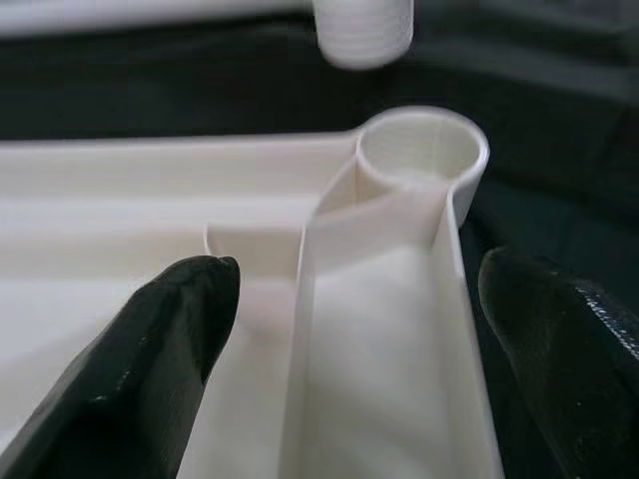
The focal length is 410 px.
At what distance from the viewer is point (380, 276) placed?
6.07 inches

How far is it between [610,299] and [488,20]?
0.306 metres

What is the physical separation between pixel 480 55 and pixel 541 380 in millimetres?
265

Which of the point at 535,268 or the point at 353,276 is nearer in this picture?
the point at 535,268

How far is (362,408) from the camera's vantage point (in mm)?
124

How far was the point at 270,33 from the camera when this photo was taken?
326 millimetres

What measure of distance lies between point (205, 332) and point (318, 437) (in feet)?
0.191

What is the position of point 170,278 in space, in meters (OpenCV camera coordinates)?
(-0.031, 0.008, 0.078)

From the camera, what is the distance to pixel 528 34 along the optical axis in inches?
11.32

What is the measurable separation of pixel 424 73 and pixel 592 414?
0.252 meters

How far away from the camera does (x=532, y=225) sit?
185mm

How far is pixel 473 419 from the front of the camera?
0.092 metres

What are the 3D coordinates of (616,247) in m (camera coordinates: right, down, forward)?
(0.125, 0.004, 0.173)

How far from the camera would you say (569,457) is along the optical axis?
6.7cm

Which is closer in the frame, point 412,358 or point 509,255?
point 509,255

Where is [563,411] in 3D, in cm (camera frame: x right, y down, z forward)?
(4.0, 2.9, 6.8)

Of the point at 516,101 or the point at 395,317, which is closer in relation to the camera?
the point at 395,317

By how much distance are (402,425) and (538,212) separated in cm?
12.4

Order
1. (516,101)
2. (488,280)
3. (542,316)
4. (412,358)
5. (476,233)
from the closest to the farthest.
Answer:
1. (542,316)
2. (488,280)
3. (412,358)
4. (476,233)
5. (516,101)

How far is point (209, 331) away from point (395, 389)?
6.9 cm

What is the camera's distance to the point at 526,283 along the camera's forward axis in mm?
82

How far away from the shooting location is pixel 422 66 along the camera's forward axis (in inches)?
10.83

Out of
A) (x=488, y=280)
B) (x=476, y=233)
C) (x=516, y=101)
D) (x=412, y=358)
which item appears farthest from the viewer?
(x=516, y=101)
